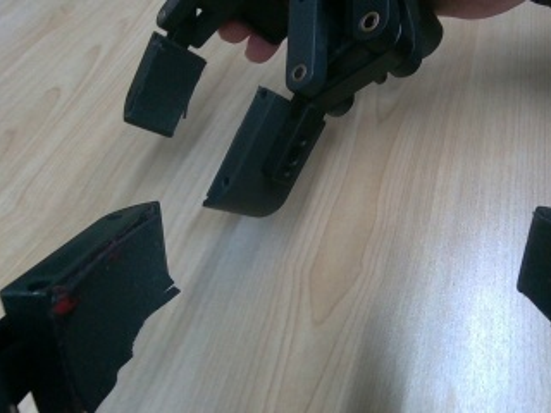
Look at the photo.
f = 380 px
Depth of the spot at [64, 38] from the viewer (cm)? 30.8 cm
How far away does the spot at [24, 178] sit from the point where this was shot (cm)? 23.1 cm
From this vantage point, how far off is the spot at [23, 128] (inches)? 10.0 in
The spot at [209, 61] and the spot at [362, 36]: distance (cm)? 20.1 cm
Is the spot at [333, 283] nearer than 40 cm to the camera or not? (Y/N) Y
